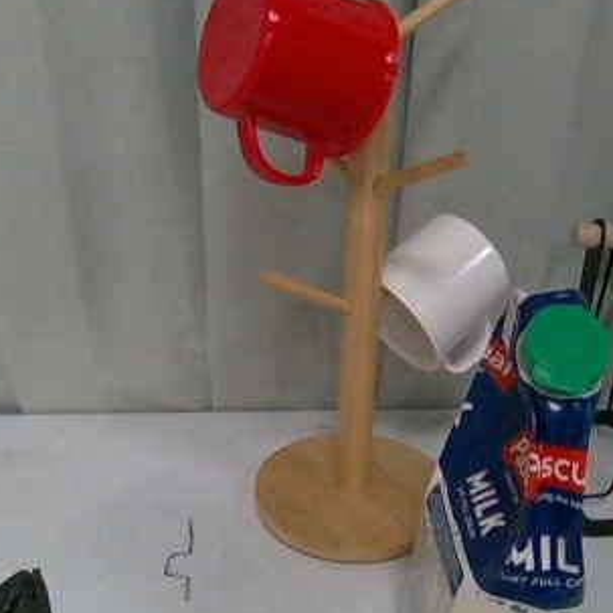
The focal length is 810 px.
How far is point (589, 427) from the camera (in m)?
0.28
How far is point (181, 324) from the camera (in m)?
0.56
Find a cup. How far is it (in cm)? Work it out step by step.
Location: (298, 57)
Opposite edges: (200, 49), (384, 111)
Size in the image = √((384 - 200)² + (111 - 49)²) = 194 px
Real size ≈ 8.7 cm
Distance from the camera = focal length · real size / size in the image = 810 · 8.7 / 194 = 36.3 cm
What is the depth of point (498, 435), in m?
0.34
